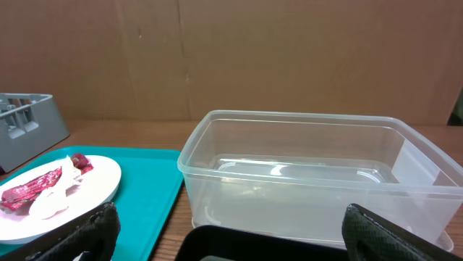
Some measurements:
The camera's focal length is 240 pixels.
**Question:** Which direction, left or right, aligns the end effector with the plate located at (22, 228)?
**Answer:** left

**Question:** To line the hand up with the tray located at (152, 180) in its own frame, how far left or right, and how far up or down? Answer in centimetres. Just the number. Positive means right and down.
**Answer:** (-13.7, 17.9)

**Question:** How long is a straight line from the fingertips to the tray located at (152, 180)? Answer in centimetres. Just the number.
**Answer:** 34.6

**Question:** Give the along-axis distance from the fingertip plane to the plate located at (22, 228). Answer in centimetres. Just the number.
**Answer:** 15.5

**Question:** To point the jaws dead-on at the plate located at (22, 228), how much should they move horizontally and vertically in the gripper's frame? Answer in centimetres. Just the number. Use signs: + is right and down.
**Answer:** (-27.8, 17.7)

